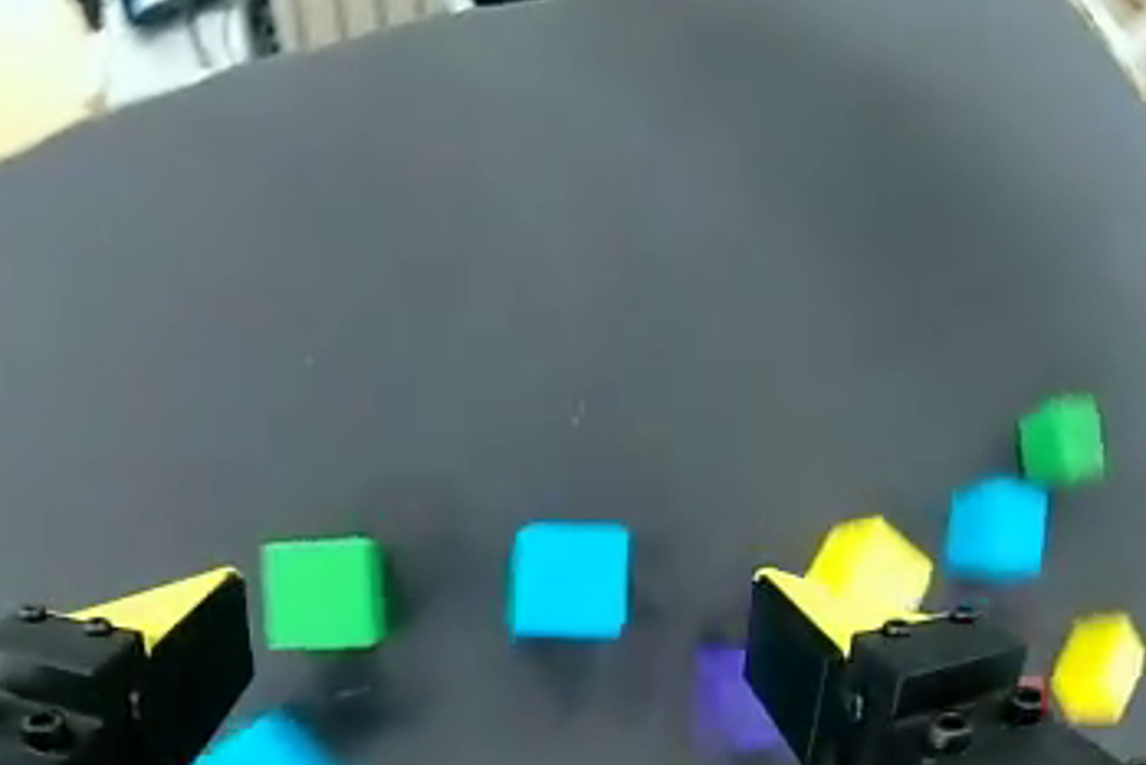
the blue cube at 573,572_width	3.2 centimetres
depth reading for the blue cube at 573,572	18.4 centimetres
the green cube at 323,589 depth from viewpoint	17.4 centimetres
